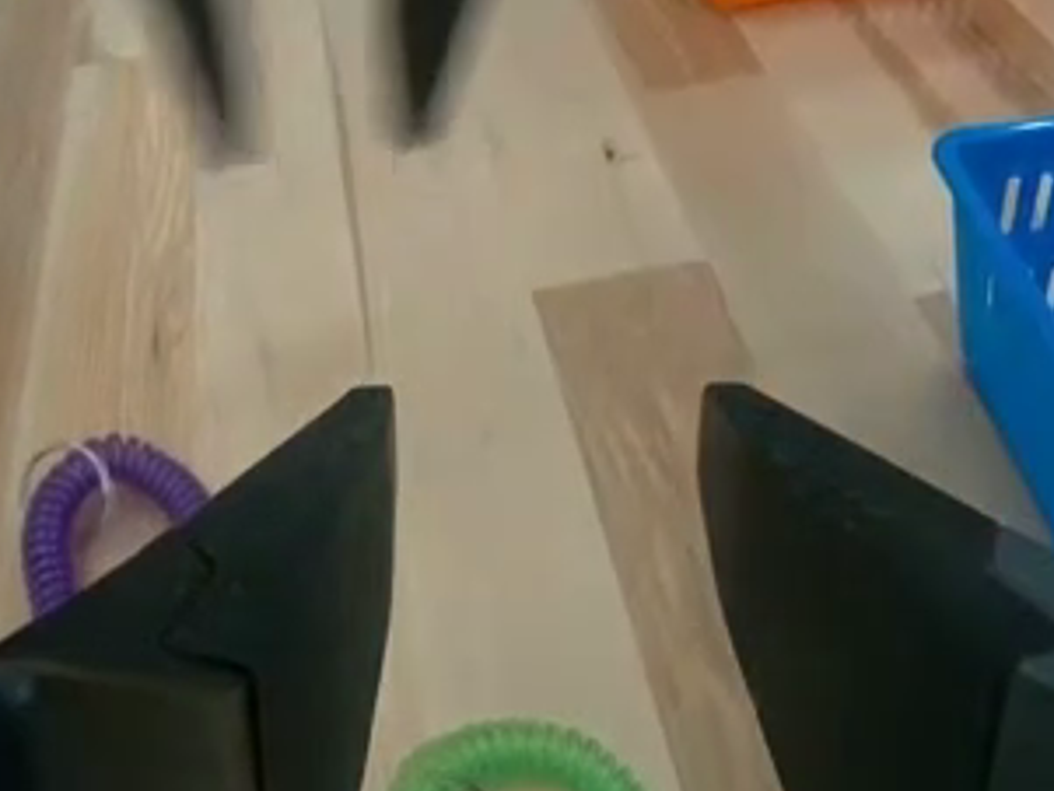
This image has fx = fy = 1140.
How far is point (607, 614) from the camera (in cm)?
22.5
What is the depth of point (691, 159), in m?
0.32
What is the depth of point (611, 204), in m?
0.31
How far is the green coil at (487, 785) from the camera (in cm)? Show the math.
Real size ≈ 4.4 cm
Opposite edges: (393, 785), (642, 785)
Size in pixels = 642 - 393 = 249 px
Depth = focal length × real size / size in pixels = 1140 × 4.4 / 249 = 20.1 cm
